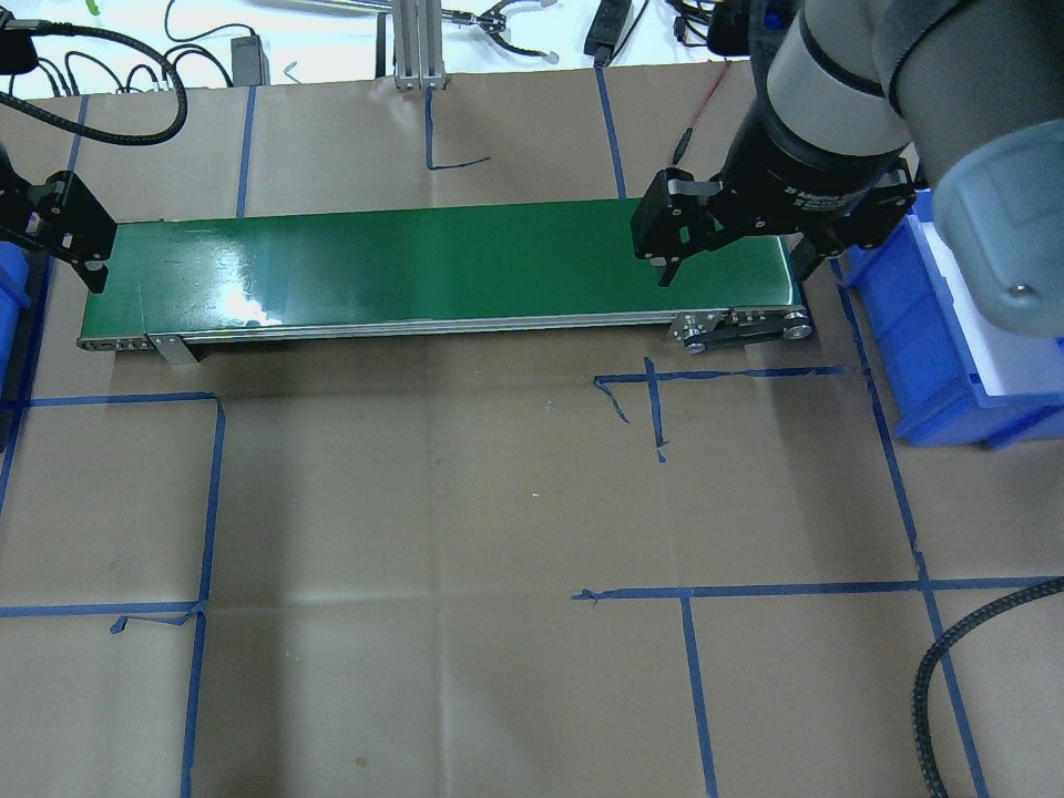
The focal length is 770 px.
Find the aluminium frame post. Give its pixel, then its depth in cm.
(417, 24), 97.4 cm
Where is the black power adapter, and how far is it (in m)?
(251, 68), 1.200 m
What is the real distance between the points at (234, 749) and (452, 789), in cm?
21.0
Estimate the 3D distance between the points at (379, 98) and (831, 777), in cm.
94.7
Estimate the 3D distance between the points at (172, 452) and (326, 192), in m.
0.39
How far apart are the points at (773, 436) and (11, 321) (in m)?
0.88
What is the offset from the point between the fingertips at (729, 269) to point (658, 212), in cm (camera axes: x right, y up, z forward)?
-7.4, 2.1, -8.0
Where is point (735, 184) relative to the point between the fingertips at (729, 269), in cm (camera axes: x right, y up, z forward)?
-4.2, 2.8, -11.2
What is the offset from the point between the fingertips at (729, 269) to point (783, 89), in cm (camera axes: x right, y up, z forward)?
-4.6, 5.5, -17.5
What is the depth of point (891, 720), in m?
0.72
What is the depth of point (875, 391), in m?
0.86
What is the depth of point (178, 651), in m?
0.78
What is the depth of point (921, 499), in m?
0.80
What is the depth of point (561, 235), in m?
0.88
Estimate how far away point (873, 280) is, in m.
0.88
